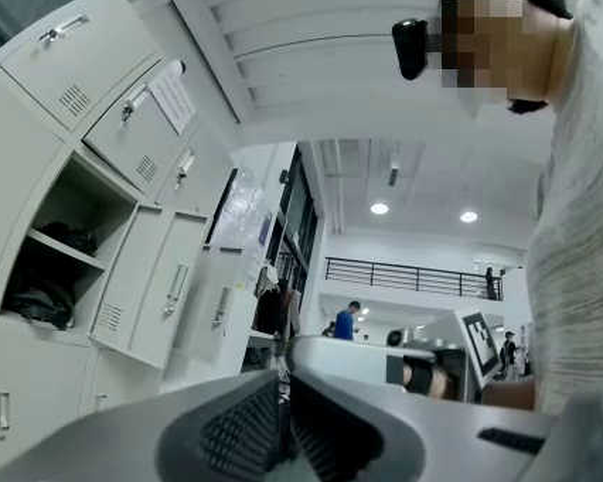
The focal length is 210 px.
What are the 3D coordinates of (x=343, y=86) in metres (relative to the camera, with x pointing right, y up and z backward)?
(0.351, 1.233, -1.540)

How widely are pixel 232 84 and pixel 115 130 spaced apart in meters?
1.430

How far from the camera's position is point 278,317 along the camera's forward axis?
242.6 centimetres

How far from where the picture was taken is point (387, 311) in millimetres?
4962

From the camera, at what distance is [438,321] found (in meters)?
0.164

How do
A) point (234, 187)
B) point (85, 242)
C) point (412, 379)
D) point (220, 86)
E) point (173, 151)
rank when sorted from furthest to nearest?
point (220, 86) > point (234, 187) > point (173, 151) > point (85, 242) > point (412, 379)

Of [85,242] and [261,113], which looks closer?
[85,242]

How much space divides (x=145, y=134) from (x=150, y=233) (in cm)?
31.3

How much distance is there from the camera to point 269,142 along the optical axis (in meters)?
1.869

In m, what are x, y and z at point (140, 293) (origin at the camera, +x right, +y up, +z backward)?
(-0.403, -0.125, -0.437)

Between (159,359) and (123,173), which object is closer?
(159,359)

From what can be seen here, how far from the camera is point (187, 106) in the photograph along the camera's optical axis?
2.217ft

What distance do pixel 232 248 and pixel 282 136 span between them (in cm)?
142.9

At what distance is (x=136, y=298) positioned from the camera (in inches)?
16.92

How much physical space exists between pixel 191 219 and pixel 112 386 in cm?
55.6

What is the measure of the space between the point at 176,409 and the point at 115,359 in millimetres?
666

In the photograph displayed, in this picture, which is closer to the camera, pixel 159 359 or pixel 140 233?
pixel 159 359

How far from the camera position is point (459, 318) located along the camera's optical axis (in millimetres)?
148

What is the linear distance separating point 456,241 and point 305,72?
5955 millimetres

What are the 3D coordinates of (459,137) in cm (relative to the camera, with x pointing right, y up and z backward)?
(129.6, 86.8, -150.8)

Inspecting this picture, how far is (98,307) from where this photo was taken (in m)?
0.399

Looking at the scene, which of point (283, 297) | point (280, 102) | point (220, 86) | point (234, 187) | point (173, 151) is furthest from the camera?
point (283, 297)

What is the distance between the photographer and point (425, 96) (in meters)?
1.400
